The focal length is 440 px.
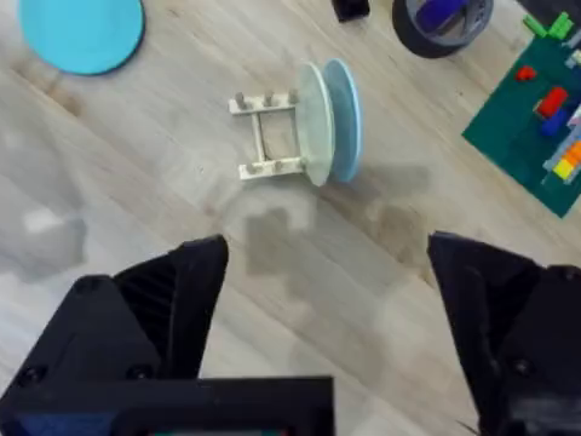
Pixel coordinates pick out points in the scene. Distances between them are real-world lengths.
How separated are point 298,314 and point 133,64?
31.5 cm

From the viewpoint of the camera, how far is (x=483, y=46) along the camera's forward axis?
482 mm

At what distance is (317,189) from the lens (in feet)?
1.594

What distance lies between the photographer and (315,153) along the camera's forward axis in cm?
41.5

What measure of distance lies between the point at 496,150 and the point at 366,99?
163mm

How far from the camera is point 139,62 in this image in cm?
46.3

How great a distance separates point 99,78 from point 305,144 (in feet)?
0.720

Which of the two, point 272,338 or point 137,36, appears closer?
point 137,36

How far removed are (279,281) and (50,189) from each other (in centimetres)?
25.3

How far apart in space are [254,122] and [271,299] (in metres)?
0.193

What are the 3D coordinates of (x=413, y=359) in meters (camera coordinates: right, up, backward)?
(0.143, -0.165, -0.508)

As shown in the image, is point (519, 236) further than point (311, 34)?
Yes

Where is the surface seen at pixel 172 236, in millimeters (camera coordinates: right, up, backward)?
(-124, -20, -481)

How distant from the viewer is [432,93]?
1.585ft

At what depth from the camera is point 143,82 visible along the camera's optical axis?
18.33 inches

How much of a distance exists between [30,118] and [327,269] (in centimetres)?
34.1

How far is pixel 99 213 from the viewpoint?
475 millimetres

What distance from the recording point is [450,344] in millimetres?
509

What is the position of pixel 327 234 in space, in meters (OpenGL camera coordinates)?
(0.041, -0.018, -0.491)

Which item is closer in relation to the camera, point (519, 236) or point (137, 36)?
point (137, 36)

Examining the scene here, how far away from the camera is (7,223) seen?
47.1 centimetres
